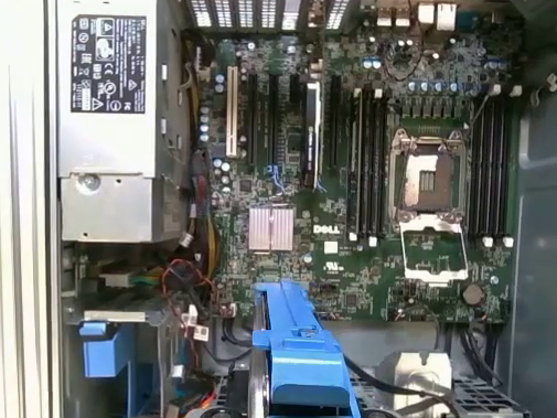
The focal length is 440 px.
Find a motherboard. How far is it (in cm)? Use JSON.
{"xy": [361, 148], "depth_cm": 43.5}
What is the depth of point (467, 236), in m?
0.444
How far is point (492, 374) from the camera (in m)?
0.467
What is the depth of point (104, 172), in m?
0.296
